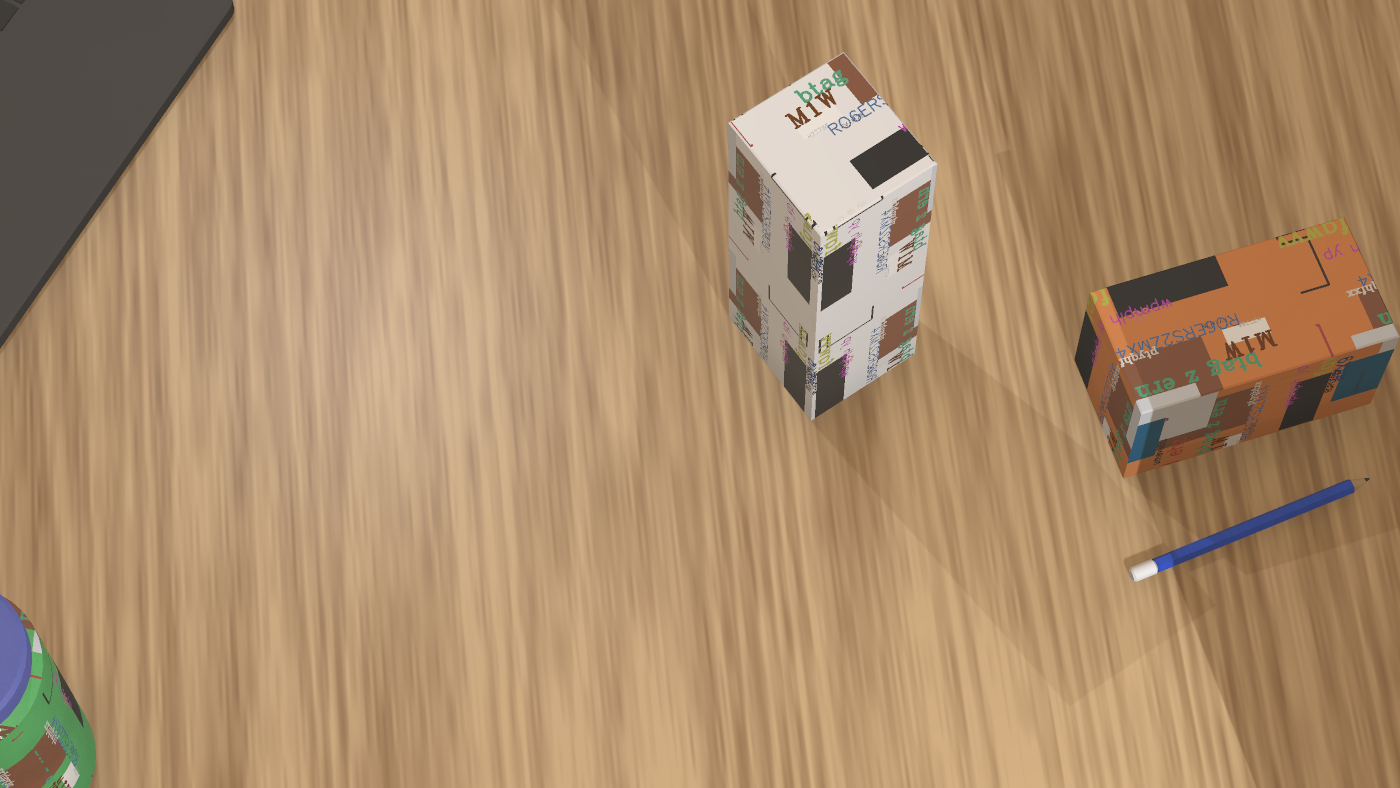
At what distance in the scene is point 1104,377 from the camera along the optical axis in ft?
4.947

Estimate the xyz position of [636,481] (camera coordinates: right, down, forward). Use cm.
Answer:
(-3.1, 4.3, 153.2)

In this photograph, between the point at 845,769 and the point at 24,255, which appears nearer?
the point at 845,769

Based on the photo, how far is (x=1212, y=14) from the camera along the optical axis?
1.643 m

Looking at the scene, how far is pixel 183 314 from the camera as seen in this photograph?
61.98 inches

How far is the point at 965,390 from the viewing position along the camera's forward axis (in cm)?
155.1

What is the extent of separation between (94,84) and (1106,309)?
1.782 feet

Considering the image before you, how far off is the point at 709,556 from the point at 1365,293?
1.120 ft

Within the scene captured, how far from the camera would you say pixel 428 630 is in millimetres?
1500

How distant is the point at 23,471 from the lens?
1538mm

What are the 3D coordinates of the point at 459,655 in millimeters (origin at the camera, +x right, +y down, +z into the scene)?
(-116, 126, 1495)

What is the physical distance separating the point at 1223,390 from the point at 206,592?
501 mm

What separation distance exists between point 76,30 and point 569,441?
1.157 ft

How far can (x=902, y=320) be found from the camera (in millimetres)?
1511

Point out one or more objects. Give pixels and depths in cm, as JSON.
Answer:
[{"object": "box", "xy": [1234, 346], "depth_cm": 147.4}]

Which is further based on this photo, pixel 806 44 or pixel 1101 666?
pixel 806 44

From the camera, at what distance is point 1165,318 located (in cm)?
148.1

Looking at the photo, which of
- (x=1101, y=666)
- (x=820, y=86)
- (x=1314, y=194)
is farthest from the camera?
(x=1314, y=194)
